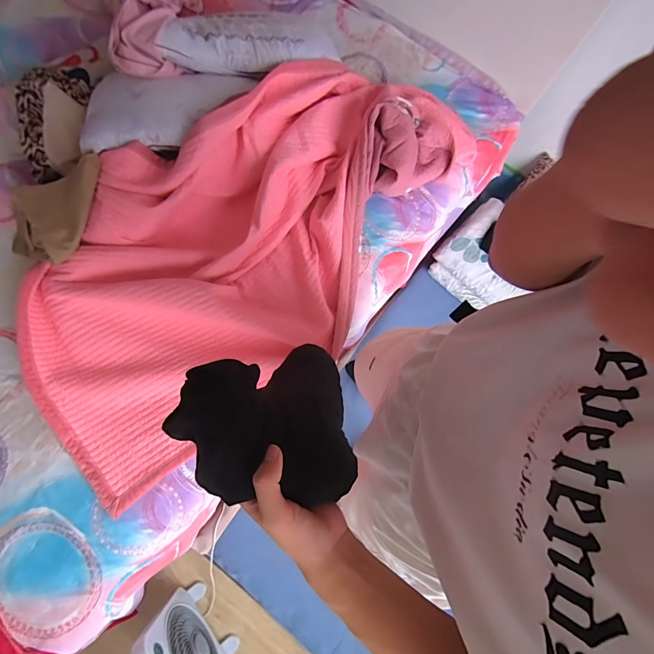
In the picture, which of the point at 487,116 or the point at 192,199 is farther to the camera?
the point at 487,116

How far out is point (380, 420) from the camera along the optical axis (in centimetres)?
51.0

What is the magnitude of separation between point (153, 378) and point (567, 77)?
1.754 m

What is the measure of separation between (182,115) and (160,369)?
0.747 m

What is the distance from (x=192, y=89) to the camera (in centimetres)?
108.0

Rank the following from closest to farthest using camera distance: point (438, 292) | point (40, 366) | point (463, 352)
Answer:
point (463, 352) < point (40, 366) < point (438, 292)

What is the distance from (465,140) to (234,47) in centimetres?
82.8

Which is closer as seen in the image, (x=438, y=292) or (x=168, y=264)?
(x=168, y=264)

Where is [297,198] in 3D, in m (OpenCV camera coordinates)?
(-0.097, -0.419, 1.151)

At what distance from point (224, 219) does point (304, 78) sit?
0.539m

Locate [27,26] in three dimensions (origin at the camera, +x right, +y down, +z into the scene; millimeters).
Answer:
(-1173, -1178, 1378)

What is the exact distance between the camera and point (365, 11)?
4.794 feet

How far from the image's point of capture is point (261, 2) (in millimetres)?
1554

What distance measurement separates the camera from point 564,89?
4.400ft

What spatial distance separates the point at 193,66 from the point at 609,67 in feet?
4.788

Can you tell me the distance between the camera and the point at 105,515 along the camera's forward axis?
0.903m

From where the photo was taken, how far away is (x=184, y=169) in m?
1.012

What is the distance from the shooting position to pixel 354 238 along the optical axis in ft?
3.726

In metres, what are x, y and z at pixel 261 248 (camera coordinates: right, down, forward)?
(-0.204, -0.248, 1.110)

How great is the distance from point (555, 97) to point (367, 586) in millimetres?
1764

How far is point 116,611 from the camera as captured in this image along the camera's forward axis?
36.18 inches

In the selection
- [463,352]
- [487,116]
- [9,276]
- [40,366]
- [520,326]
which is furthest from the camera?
[487,116]
